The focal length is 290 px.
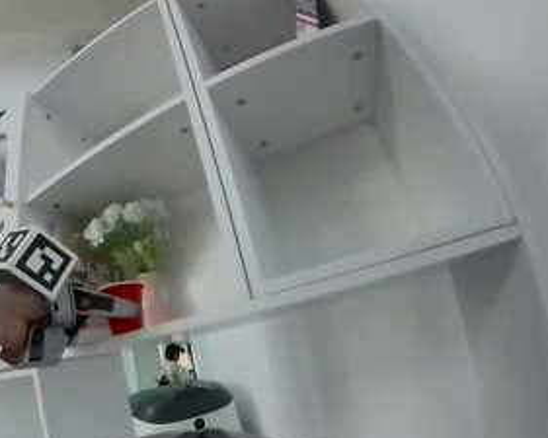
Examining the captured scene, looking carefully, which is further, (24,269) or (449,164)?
(449,164)

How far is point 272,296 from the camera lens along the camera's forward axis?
30.0cm

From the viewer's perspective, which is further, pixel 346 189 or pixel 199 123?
pixel 346 189

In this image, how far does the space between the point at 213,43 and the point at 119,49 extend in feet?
0.695

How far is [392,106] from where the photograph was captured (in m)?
0.469

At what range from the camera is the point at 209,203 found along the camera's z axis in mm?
623

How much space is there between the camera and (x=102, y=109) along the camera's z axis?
27.44 inches

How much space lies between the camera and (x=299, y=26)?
0.499 meters

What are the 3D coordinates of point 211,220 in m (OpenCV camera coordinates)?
(-0.129, 0.002, 0.609)

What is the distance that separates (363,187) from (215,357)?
4.044 feet

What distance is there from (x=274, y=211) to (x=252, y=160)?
11.1 cm

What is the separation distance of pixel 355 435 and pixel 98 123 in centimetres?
115.2

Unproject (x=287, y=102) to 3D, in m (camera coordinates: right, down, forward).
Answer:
(0.026, -0.190, 0.485)

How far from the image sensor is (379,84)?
48.7 centimetres

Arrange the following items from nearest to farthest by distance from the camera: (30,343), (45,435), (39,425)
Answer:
(30,343) → (45,435) → (39,425)

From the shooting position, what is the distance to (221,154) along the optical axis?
0.367 metres

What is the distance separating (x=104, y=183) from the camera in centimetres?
50.8

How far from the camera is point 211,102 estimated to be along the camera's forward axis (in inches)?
15.87

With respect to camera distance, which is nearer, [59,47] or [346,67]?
[346,67]

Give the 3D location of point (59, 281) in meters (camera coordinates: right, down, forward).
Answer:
(-0.234, 0.062, 0.263)

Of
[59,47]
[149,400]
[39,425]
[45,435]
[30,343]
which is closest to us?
[30,343]

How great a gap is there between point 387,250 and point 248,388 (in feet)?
4.249

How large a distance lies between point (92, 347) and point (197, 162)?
1.259ft
